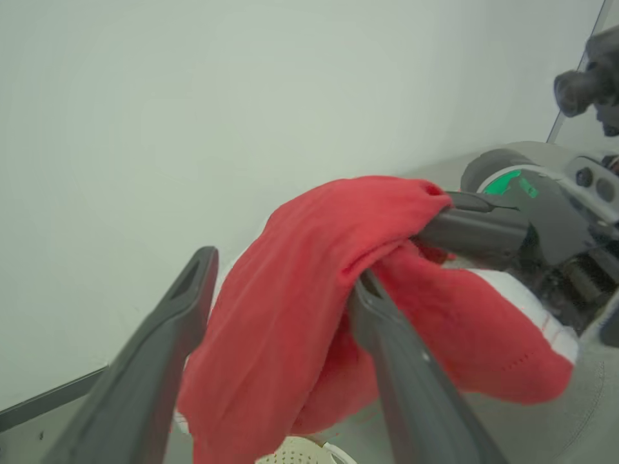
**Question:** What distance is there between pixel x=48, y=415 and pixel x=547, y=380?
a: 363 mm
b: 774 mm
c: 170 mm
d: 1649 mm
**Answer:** b

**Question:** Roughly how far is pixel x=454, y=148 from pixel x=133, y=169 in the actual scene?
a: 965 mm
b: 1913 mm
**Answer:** a

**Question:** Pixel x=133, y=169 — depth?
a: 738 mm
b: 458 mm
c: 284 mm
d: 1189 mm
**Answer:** b

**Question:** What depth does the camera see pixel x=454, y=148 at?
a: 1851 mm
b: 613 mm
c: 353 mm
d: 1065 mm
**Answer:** d

